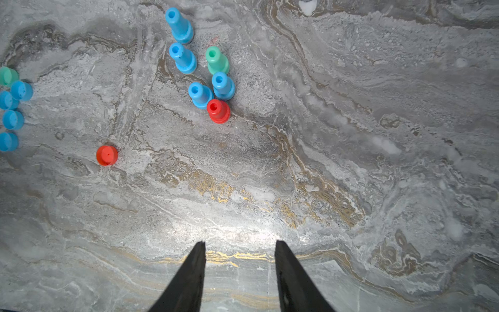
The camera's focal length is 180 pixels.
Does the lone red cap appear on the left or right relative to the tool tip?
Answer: Left.
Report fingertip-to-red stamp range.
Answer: 0.135 meters.
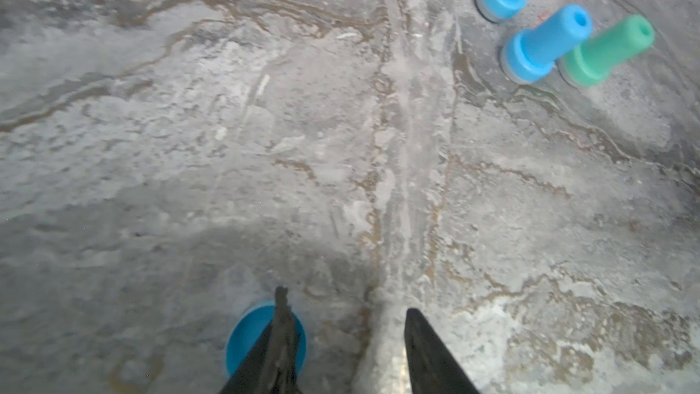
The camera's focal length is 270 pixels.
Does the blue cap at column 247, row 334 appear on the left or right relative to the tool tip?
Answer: Left.
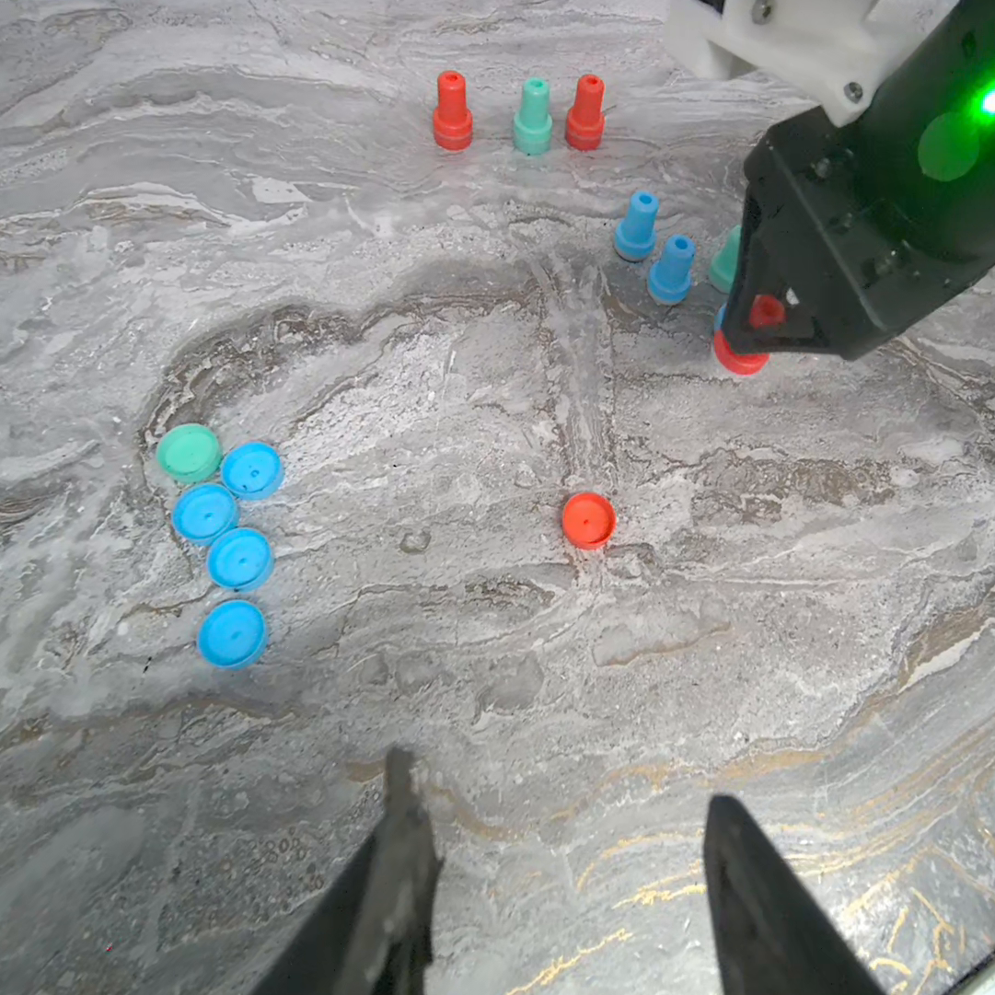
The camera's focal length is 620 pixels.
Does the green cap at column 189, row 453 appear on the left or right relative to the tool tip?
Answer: Left.
